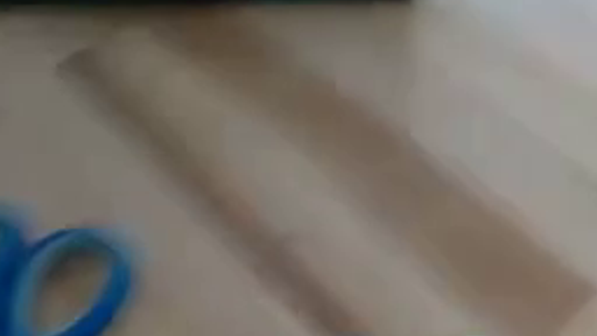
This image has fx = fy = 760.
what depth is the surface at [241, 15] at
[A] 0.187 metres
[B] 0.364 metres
B
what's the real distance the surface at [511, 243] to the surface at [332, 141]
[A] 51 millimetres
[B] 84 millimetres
B
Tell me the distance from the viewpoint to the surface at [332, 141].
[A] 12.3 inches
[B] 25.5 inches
A
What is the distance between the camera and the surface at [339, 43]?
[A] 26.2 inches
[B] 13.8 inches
B
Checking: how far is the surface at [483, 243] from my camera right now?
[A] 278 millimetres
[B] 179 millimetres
A
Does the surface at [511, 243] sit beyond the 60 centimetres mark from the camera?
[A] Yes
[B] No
B
